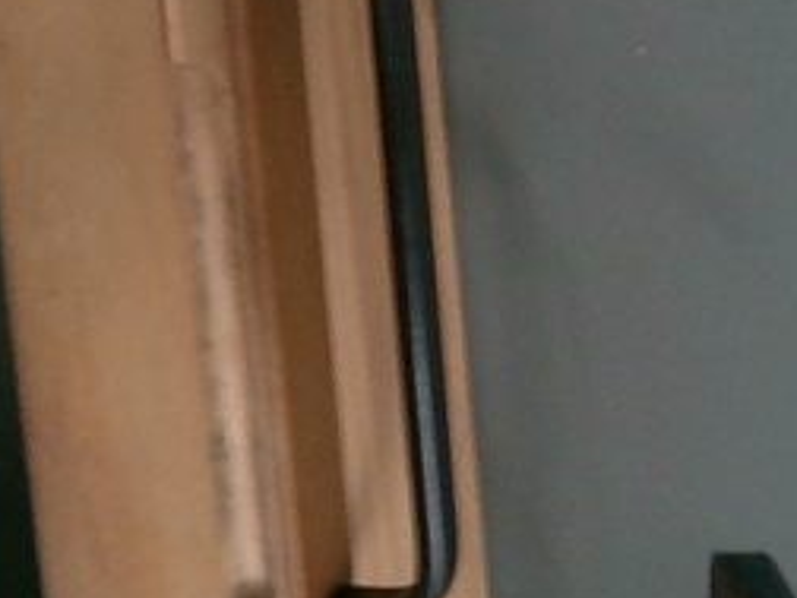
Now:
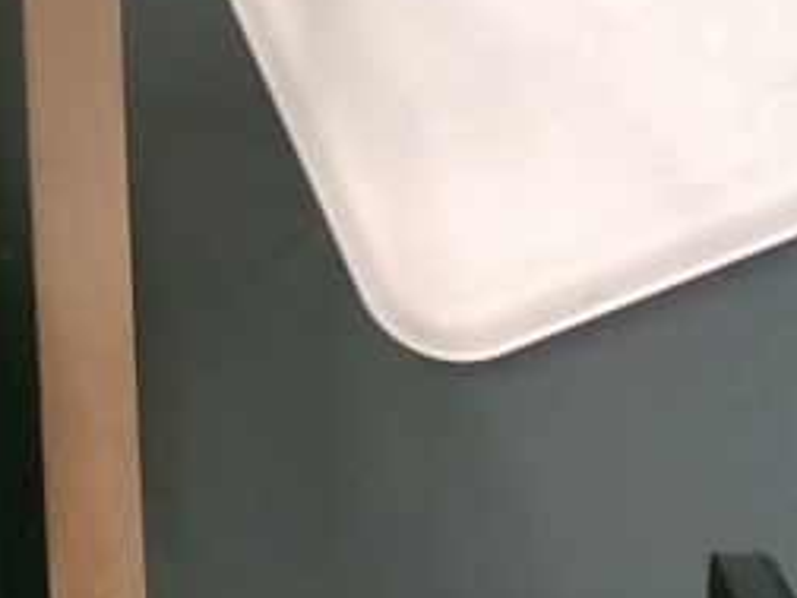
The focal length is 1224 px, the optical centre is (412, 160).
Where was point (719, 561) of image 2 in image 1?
on the gripper
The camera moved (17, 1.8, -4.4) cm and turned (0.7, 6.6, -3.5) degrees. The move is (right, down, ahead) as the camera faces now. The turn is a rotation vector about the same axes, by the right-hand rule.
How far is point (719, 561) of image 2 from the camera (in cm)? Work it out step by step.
Same point in image 1: it moves with the camera, so can't triangulate
Estimated depth ≈ 13.5 cm
